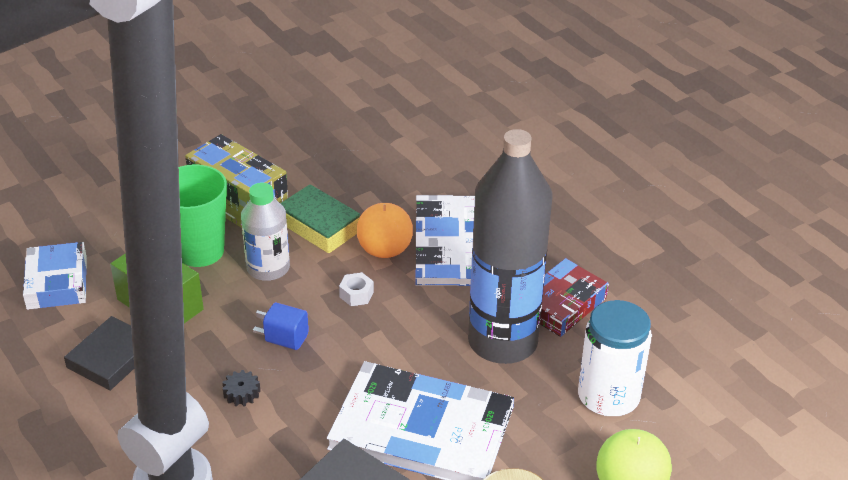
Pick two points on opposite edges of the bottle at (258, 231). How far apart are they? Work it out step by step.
Actual span ≈ 5.5 cm
Edges: (243, 233), (286, 229)
Span in pixels = √((286 − 243)² + (233 − 229)²) = 43 px
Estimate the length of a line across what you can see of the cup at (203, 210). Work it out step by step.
Actual span ≈ 13.3 cm
Edges: (203, 165), (203, 266)
Span in pixels = 266 − 165 = 101 px
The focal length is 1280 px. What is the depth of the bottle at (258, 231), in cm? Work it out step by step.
Depth = focal length × actual span ÷ span in pixels = 1280 × 5.5 ÷ 43 = 163.7 cm
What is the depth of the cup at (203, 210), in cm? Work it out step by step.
Depth = focal length × actual span ÷ span in pixels = 1280 × 13.3 ÷ 101 = 168.6 cm
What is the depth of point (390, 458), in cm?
144.0
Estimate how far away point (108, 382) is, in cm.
151.7
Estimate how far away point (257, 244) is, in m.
1.636
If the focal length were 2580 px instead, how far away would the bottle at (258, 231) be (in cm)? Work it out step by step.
Depth = focal length × actual span ÷ span in pixels = 2580 × 5.5 ÷ 43 = 330.0 cm
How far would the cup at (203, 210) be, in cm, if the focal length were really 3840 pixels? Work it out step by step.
Depth = focal length × actual span ÷ span in pixels = 3840 × 13.3 ÷ 101 = 505.7 cm
